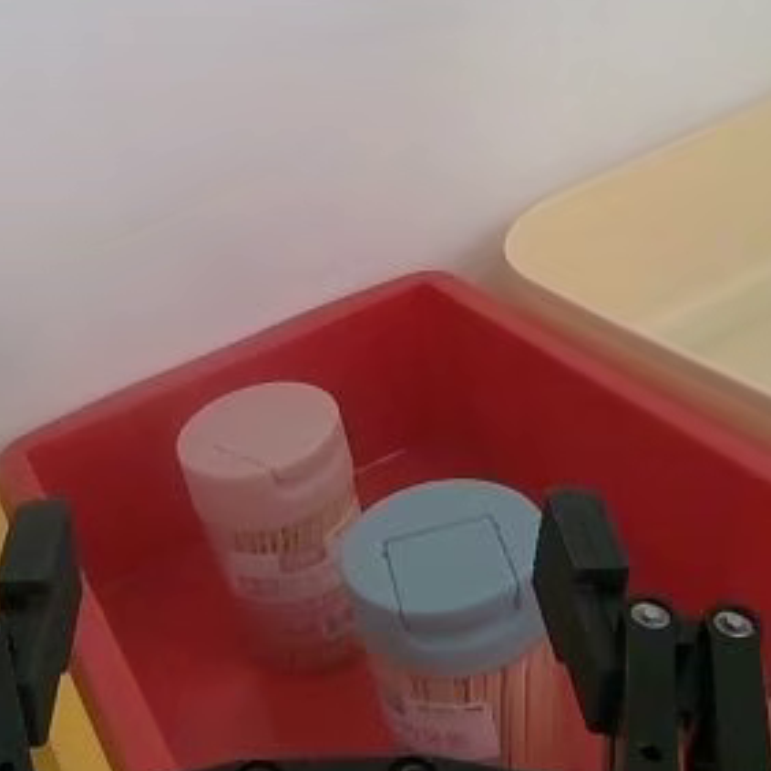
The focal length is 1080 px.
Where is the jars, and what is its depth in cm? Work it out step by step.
Location: (307, 572)
Edges: (247, 390), (314, 658)
Apparent size = √((314 − 247)² + (658 − 390)²) = 276 px
Actual size ≈ 8.8 cm
Distance from the camera = focal length × actual size / apparent size = 1080 × 8.8 / 276 = 34.4 cm
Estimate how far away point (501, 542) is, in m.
0.249
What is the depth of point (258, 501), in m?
0.313
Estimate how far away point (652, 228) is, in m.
0.463
